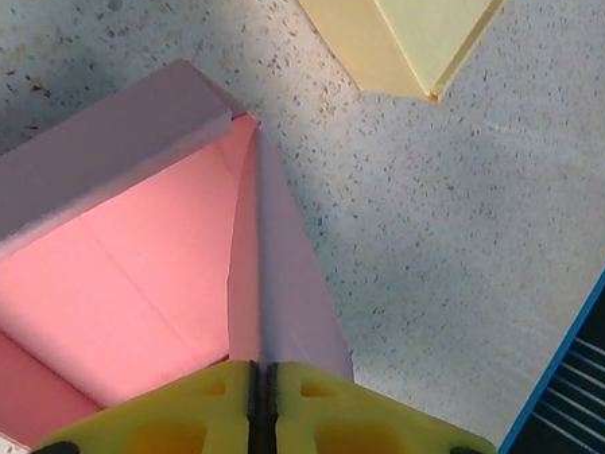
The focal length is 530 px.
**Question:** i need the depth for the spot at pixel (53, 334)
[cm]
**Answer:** around 18.3 cm

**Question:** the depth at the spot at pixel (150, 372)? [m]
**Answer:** around 0.218 m

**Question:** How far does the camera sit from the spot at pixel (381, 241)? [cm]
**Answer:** around 33.1 cm

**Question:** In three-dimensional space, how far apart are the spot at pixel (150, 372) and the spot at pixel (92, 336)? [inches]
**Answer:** around 1.4 in

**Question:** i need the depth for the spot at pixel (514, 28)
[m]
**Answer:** around 0.344 m

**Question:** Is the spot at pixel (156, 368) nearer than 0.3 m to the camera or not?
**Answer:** yes

